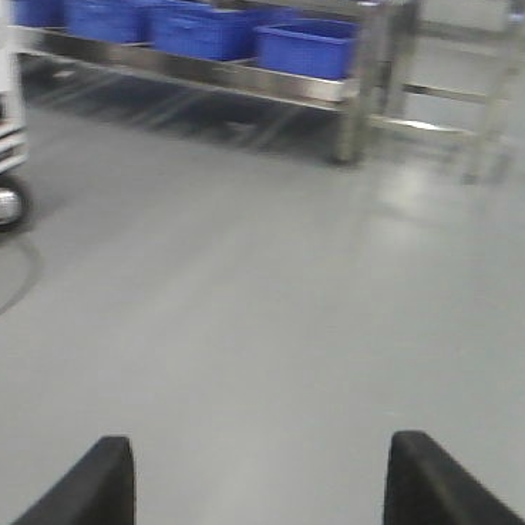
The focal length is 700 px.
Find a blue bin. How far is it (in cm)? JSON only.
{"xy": [303, 47], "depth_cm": 267.3}
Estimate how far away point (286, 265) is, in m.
2.23
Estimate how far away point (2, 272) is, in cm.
210.2
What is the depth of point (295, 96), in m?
2.78
